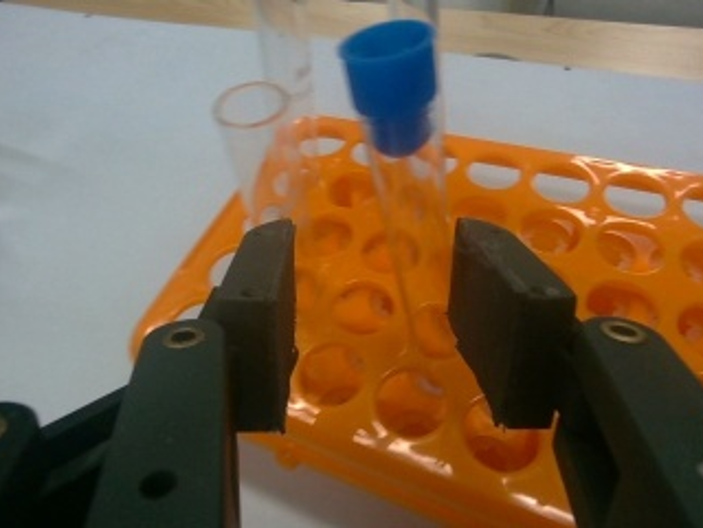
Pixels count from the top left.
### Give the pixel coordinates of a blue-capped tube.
400,166

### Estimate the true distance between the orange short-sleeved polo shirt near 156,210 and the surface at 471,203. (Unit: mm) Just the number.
No orange short-sleeved polo shirt visible.

